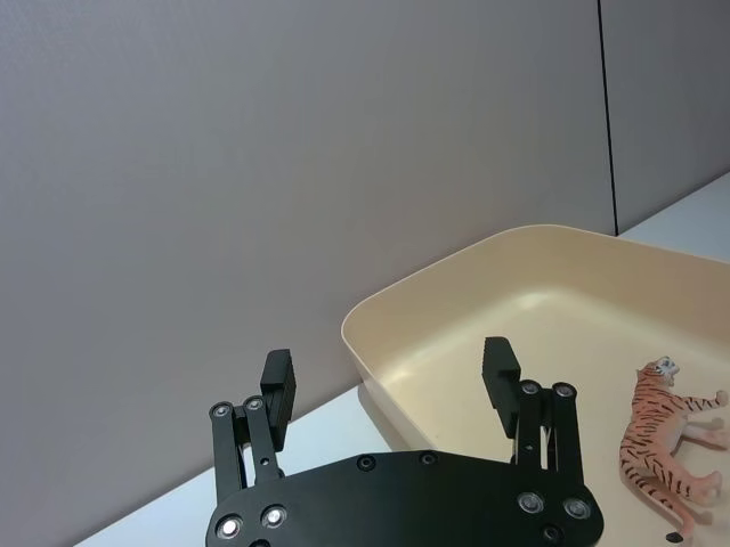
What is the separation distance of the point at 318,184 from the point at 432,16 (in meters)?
0.175

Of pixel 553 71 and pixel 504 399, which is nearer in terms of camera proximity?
pixel 504 399

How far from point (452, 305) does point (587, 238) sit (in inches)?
5.54

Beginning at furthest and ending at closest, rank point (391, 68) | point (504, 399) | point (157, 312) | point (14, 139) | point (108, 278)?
point (391, 68), point (157, 312), point (108, 278), point (14, 139), point (504, 399)

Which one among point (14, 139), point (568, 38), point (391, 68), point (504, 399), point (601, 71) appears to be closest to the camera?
point (504, 399)

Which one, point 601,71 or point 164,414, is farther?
point 601,71

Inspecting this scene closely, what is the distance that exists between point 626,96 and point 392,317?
37.9 cm

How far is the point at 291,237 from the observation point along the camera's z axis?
37.1cm

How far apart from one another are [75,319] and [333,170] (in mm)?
219

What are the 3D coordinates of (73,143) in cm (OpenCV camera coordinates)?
(-18.6, -7.9, 28.2)

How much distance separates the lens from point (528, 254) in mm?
468

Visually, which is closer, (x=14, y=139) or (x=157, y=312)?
(x=14, y=139)

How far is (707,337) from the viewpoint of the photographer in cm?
34.4

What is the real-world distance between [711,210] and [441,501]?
2.081 ft

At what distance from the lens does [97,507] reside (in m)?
0.345

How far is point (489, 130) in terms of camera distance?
441mm

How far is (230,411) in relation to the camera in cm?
15.5

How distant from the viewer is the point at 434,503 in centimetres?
10.9

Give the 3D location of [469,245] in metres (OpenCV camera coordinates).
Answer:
(0.106, -0.022, 0.465)

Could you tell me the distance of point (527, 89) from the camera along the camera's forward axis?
45.0cm

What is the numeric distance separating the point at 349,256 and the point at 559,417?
0.274m

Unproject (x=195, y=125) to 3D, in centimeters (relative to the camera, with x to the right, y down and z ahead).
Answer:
(-12.0, -9.9, 31.5)

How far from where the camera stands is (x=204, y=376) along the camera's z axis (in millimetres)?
363
